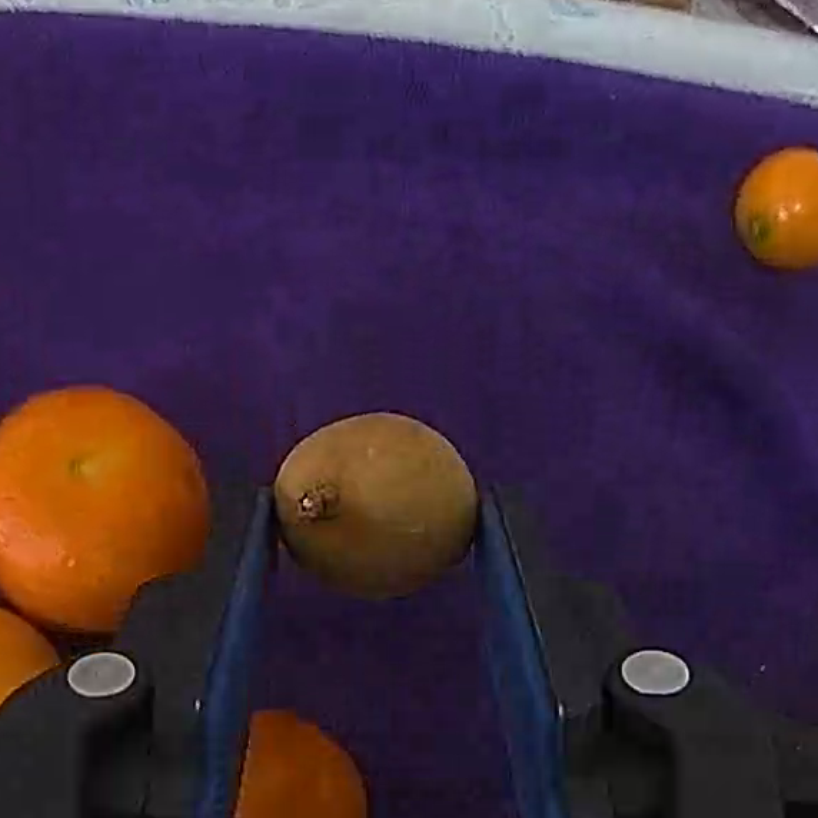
> The purple terry towel at pixel <388, 222> remains still. In the picture, must the brown oval kiwi travel down or up to get to it?
[a] down
[b] up
b
> Quick check: is the brown oval kiwi less than 1.8in wide?
[a] No
[b] Yes
b
> The large orange mandarin is fixed in place. Closer to the camera or farther from it: which way does the purple terry towel at pixel <388, 222> have to go to reach it?
[a] closer
[b] farther
a
